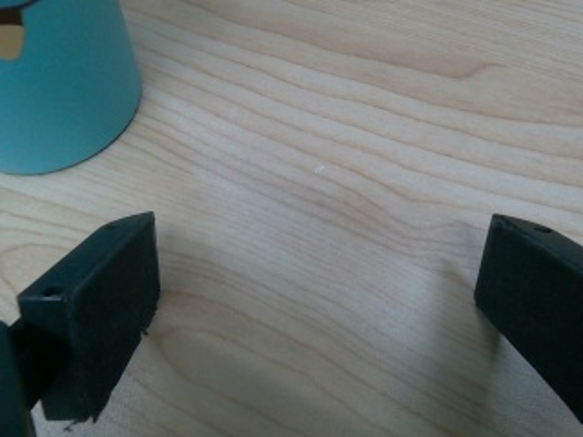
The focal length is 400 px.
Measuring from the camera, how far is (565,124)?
0.426ft

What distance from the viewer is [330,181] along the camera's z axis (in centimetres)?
11.8

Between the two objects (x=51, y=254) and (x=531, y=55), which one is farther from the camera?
(x=531, y=55)

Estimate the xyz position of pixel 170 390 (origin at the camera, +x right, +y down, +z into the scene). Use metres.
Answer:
(-0.028, 0.040, 0.090)

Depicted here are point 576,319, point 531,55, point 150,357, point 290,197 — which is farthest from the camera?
point 531,55

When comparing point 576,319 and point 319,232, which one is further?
point 319,232

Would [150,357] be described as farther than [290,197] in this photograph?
No

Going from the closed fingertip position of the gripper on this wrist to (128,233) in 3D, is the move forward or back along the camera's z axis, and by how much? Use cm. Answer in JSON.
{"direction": "back", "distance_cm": 3.6}

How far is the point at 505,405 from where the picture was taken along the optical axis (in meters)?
0.091

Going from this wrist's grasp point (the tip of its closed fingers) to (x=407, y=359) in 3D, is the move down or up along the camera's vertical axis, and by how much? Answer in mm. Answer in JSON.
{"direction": "down", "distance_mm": 27}

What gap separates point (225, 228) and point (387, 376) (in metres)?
0.056

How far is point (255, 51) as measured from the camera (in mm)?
143

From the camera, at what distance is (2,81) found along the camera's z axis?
3.31 inches

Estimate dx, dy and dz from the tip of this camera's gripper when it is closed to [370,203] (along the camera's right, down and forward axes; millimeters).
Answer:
(18, -11, 2)

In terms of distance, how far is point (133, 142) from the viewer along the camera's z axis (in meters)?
0.123

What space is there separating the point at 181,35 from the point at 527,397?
0.509ft

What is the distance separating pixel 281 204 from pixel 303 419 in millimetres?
55

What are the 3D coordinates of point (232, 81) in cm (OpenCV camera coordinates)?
(-2.0, -4.7, 13.6)

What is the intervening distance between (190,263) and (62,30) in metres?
0.062

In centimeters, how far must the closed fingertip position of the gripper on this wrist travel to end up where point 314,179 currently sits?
1.9

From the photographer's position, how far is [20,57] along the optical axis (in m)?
0.083

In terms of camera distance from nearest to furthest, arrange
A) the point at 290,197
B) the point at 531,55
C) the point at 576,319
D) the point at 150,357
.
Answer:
1. the point at 576,319
2. the point at 150,357
3. the point at 290,197
4. the point at 531,55

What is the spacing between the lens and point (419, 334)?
0.321 feet

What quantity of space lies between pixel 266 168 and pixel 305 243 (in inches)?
1.05

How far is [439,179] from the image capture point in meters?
0.119

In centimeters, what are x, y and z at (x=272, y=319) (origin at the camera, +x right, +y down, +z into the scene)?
(-0.5, 2.5, 9.8)

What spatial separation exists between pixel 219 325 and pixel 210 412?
2.0cm
